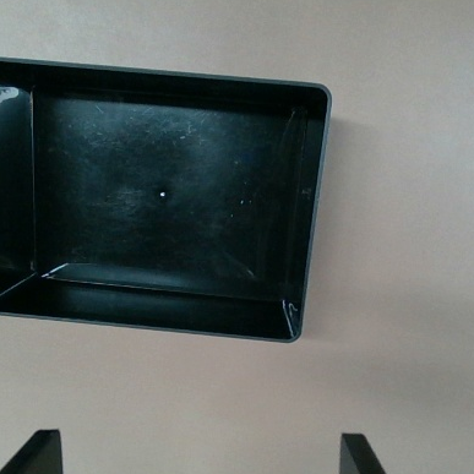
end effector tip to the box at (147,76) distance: 365 millimeters.
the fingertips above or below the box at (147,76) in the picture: Below.
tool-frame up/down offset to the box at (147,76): 206 millimeters up.
